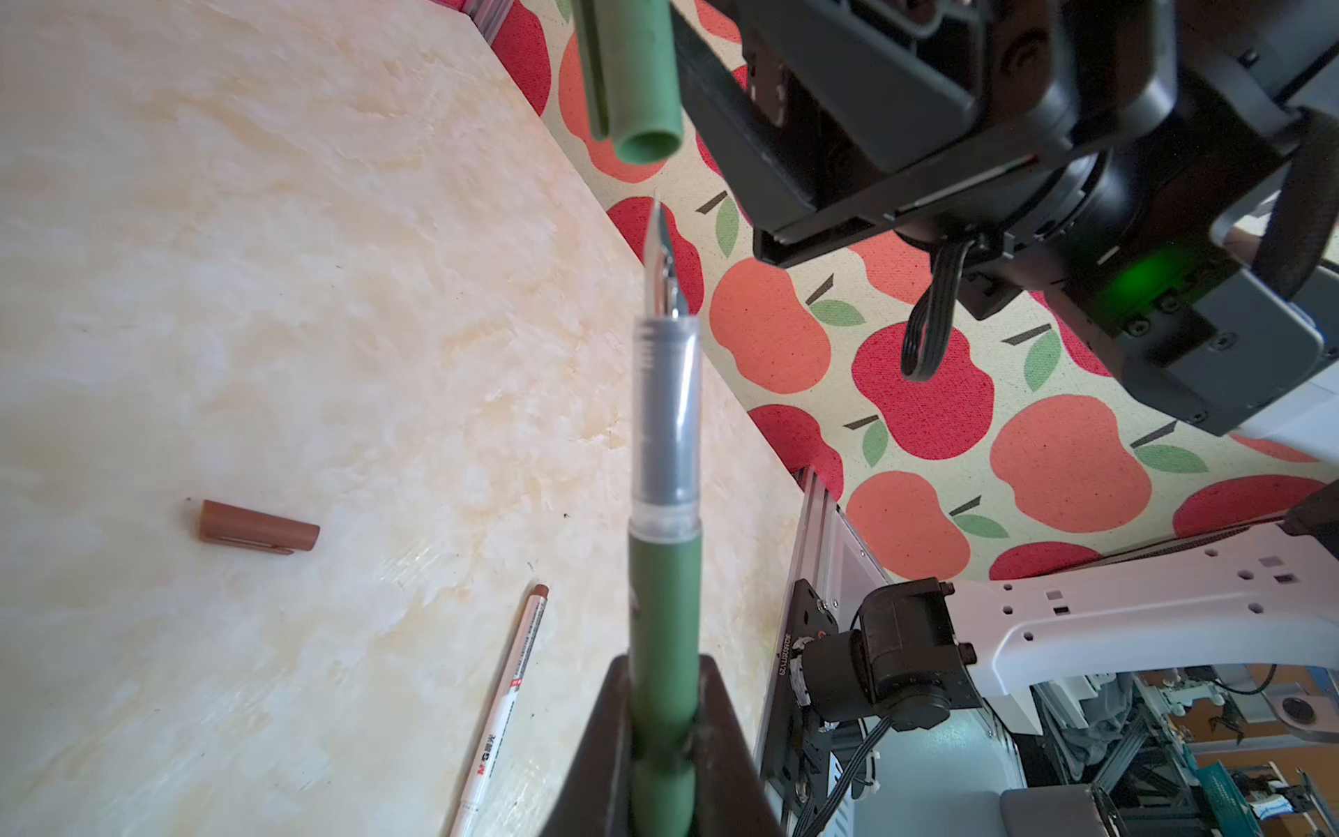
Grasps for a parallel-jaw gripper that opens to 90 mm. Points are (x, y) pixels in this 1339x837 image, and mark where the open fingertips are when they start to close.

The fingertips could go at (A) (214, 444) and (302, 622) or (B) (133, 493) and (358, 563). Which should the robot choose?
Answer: B

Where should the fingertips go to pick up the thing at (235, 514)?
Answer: [[236, 574], [275, 497]]

